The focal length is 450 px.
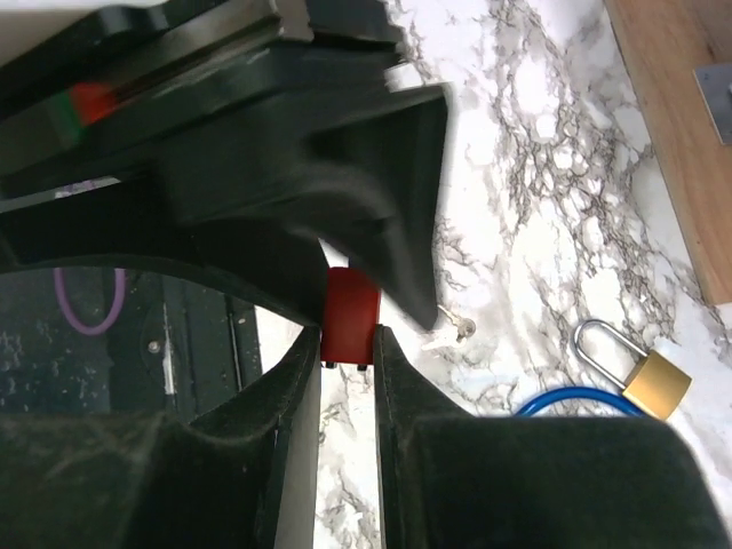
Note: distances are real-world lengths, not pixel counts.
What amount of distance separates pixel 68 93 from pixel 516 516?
8.6 cm

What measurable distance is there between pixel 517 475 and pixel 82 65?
0.267ft

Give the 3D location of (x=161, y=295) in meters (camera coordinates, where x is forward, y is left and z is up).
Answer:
(0.462, 0.214, -0.019)

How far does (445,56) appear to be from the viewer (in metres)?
0.534

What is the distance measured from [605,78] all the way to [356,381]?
0.456m

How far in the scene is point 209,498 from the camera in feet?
0.145

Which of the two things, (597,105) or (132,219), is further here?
(597,105)

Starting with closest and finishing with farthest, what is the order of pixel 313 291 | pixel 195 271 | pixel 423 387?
pixel 423 387 → pixel 195 271 → pixel 313 291

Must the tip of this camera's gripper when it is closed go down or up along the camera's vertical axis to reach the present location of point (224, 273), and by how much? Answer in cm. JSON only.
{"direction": "up", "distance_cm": 2.0}

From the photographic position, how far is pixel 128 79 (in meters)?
0.072

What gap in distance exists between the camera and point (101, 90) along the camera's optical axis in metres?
0.073

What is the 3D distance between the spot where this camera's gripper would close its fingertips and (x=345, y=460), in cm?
31.9

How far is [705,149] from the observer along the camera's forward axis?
19.35 inches

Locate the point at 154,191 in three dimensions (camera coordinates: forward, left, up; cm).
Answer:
(11.3, 5.4, 2.2)

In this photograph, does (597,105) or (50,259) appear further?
(597,105)

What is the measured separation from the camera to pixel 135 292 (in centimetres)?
46.3

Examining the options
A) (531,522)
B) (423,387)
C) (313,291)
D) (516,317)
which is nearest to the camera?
(531,522)

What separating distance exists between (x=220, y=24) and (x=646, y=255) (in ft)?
1.706

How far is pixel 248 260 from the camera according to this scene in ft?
0.439

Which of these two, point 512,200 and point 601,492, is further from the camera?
point 512,200

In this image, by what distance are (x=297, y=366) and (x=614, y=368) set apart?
439 millimetres

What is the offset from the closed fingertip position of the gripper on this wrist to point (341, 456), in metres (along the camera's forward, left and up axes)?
(0.279, 0.020, -0.152)

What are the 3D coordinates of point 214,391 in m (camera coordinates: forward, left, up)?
(0.442, 0.153, -0.113)

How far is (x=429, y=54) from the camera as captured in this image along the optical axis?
0.534 meters

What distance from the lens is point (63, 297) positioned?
0.454 metres

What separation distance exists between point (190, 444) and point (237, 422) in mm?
35

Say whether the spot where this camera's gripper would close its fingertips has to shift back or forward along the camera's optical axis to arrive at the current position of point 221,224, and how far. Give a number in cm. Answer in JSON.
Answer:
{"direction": "back", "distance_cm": 2.2}
